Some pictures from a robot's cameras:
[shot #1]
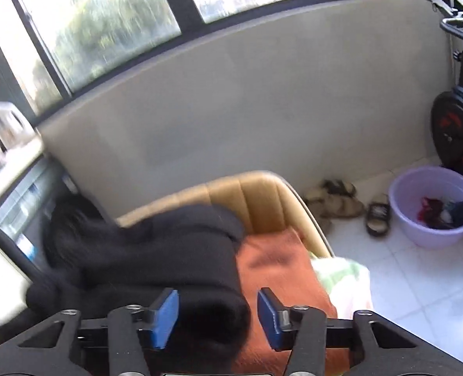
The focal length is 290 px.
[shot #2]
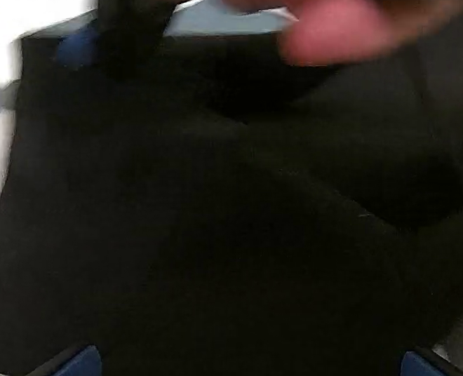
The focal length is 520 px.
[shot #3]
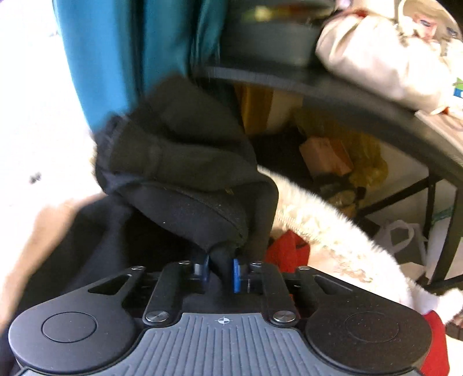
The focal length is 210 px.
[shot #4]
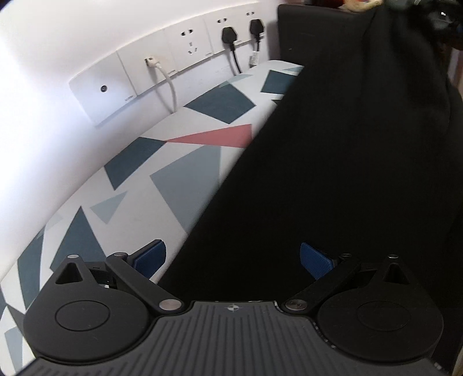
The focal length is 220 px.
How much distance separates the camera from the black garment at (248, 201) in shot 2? 0.21 m.
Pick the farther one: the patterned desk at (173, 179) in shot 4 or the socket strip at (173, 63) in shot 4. The socket strip.
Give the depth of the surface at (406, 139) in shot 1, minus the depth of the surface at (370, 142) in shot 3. 0.94 m.
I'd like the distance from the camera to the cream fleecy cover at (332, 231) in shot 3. 0.18 m.
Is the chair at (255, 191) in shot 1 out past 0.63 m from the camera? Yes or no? No.
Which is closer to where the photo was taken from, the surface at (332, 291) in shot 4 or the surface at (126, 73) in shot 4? The surface at (332, 291) in shot 4.
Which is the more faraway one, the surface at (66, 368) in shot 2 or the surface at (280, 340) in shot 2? The surface at (280, 340) in shot 2.
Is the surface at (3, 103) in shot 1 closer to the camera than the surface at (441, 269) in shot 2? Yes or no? No.
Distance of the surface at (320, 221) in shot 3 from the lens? 0.19 m.
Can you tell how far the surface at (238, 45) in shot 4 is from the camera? 0.38 m.
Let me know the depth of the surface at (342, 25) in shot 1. 1.13 m.
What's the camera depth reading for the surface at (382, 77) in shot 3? 0.17 m.
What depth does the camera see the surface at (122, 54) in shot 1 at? 1.30 m.
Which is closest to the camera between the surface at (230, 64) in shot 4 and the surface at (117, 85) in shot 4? The surface at (117, 85) in shot 4.
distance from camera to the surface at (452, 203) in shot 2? 0.21 m.
